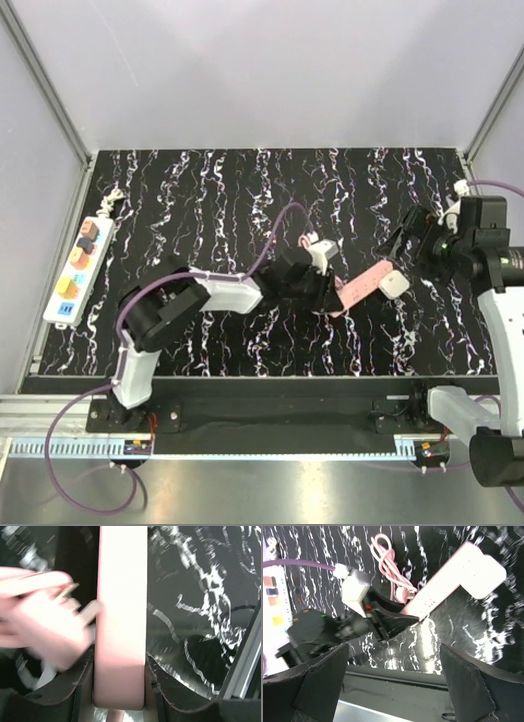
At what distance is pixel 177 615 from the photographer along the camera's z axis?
0.739 feet

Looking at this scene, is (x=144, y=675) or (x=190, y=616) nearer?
(x=144, y=675)

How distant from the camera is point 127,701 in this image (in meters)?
0.116

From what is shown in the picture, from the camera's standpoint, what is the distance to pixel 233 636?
0.288m

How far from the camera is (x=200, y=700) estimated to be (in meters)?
0.074

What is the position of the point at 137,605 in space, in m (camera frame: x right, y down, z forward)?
(0.003, -0.009, 0.118)

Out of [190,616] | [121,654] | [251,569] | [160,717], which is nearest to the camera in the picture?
[160,717]

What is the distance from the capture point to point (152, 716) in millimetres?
97

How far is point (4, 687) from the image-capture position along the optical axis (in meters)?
0.131

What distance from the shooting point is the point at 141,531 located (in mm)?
122

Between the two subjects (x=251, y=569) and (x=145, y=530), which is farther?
(x=251, y=569)

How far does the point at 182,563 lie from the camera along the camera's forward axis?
0.231 m

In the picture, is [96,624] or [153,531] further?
[153,531]

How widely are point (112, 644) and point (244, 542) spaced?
0.913 ft

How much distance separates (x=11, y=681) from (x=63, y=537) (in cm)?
10.1

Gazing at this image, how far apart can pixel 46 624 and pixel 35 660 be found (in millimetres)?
61

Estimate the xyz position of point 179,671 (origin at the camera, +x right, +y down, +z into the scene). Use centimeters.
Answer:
(4.9, 4.7, 22.6)

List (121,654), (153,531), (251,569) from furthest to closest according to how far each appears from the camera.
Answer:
(251,569), (153,531), (121,654)

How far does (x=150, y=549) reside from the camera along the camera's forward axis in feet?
0.672

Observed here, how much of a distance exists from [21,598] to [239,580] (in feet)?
0.922

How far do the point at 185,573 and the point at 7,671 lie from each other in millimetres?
184

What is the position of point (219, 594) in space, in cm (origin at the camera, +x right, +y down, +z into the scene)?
(10.5, -3.5, 27.0)

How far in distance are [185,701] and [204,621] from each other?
7.55 inches
